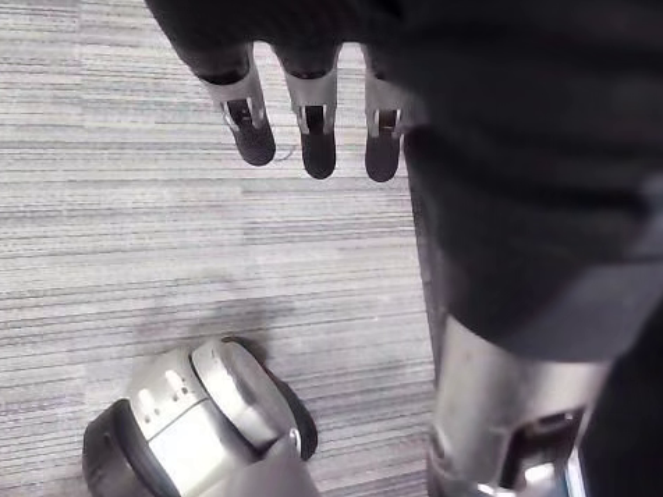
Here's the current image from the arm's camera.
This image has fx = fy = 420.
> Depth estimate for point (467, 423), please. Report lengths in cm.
9.2 centimetres
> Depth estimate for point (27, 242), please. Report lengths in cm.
55.4 centimetres
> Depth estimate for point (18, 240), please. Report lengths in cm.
55.3 centimetres
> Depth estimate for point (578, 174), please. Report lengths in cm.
5.8 centimetres
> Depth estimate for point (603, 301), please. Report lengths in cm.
6.8 centimetres
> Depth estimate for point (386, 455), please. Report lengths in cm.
55.3 centimetres
